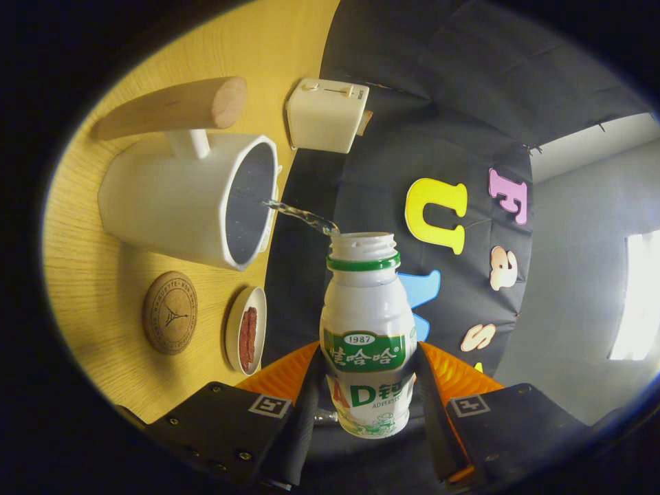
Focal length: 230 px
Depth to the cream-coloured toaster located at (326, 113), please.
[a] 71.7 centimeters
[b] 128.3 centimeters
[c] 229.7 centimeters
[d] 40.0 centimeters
d

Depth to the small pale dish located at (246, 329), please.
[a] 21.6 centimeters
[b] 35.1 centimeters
b

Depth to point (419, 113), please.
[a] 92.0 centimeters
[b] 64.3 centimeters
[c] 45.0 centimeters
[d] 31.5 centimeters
a

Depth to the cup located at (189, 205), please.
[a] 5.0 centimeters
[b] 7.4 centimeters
b

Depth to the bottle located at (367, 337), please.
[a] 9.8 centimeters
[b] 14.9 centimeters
a

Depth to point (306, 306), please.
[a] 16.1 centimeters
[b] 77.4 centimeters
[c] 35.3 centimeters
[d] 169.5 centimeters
b

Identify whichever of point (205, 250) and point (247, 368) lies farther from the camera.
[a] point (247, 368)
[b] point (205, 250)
a

